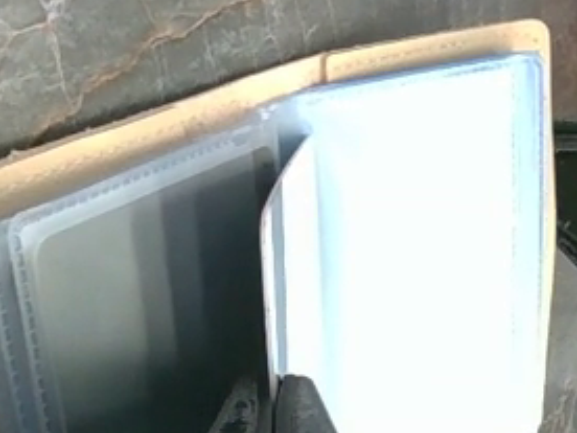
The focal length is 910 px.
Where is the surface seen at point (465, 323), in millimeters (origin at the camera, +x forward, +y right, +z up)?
(198, 39, -24)

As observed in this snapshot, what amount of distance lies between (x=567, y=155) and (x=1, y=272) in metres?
0.159

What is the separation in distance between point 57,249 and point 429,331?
97 millimetres

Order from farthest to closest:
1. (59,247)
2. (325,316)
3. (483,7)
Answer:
1. (483,7)
2. (325,316)
3. (59,247)

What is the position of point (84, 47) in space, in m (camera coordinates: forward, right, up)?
(0.130, -0.029, 0.024)

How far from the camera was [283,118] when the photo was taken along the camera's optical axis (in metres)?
0.161

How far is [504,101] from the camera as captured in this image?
18.8 centimetres

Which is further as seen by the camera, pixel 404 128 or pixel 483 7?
pixel 483 7

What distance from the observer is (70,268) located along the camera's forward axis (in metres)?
0.124

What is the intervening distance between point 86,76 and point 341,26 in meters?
0.070

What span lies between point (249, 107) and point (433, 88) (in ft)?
0.139

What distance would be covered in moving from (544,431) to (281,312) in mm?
203

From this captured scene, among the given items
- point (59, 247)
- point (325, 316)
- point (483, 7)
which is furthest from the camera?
point (483, 7)

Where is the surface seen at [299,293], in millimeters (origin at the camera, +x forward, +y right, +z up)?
(168, 2, -15)

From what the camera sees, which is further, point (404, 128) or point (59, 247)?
point (404, 128)

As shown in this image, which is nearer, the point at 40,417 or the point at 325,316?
the point at 40,417

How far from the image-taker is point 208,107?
14.8cm

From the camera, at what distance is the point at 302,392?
0.434ft

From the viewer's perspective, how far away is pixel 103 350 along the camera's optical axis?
130 millimetres

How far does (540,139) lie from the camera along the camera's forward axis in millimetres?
194

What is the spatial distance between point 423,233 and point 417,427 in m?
0.046

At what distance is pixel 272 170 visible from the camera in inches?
6.22

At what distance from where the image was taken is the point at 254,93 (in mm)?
158
